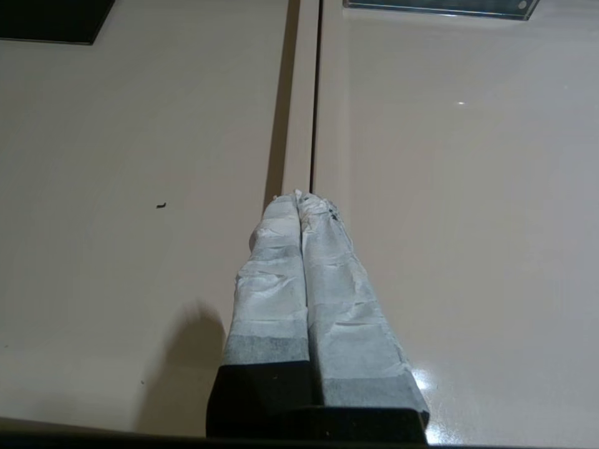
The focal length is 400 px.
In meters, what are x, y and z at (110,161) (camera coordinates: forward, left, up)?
(0.254, 0.125, 0.042)

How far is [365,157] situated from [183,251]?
132mm

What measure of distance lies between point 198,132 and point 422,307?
180 millimetres

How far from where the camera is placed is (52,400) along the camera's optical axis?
0.181m

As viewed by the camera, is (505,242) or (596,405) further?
(505,242)

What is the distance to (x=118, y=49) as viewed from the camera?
1.015 ft

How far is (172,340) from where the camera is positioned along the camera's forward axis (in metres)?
0.200

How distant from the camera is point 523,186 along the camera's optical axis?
0.866 ft

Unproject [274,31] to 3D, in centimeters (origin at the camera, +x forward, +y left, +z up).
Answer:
(33.0, 2.2, 16.0)

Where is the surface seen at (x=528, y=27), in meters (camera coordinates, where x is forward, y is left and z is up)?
(0.347, -0.189, 0.164)

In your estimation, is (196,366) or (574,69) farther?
(574,69)

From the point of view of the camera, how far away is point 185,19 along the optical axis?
1.093 ft

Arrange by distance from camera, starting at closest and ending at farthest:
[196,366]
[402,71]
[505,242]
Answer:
[196,366] < [505,242] < [402,71]

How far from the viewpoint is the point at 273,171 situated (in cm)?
25.8

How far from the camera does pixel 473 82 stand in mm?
311

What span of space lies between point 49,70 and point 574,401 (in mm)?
394

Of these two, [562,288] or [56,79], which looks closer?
[562,288]

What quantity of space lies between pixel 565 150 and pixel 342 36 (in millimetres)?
181

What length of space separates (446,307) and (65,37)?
34.6 centimetres

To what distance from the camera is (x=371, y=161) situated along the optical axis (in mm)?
268

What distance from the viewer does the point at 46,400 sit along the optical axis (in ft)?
0.594

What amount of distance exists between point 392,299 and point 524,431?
0.269 feet

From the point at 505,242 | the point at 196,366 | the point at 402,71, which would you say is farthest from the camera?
the point at 402,71
